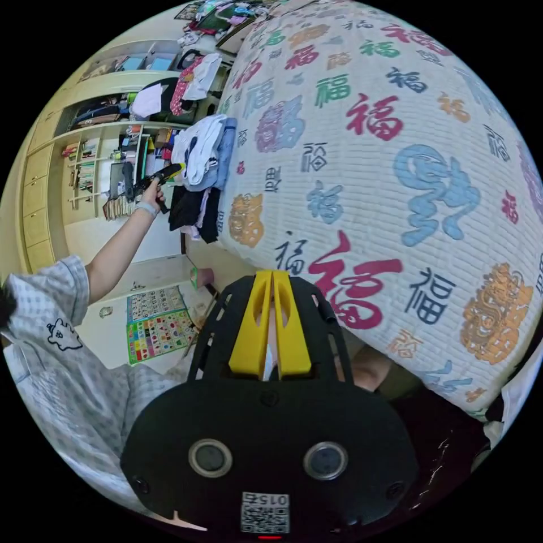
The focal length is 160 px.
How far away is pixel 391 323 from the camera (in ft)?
0.625

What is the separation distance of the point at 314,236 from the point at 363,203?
9.9 cm

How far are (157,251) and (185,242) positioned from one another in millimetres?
454

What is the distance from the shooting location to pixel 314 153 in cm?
22.1

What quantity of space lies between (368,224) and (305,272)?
5.47 inches

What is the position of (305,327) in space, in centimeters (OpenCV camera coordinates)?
(1.7, 2.5, 7.4)

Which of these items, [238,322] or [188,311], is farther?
[188,311]

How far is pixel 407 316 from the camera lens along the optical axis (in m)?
0.171

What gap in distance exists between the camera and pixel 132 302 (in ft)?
3.957

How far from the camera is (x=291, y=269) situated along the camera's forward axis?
314mm

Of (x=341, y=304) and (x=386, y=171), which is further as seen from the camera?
(x=341, y=304)

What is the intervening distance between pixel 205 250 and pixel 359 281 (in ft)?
5.805

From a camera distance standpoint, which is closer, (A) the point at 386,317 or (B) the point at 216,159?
(A) the point at 386,317

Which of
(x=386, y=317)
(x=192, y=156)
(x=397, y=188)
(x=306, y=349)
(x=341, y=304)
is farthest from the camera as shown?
(x=192, y=156)

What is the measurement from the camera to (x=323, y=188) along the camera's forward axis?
23.0 cm

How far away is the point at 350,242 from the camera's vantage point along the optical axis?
0.220m

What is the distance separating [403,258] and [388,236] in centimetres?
3.6

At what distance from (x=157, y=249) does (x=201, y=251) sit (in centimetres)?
82.4

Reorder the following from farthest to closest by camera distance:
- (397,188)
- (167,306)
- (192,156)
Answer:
(167,306)
(192,156)
(397,188)

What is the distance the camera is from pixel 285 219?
30.2 cm

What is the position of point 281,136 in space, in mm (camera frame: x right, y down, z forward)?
(22, -291, 256)

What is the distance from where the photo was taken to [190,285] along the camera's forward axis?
5.394 ft

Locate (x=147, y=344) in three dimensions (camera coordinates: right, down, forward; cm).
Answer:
(-93.6, 51.8, 92.7)
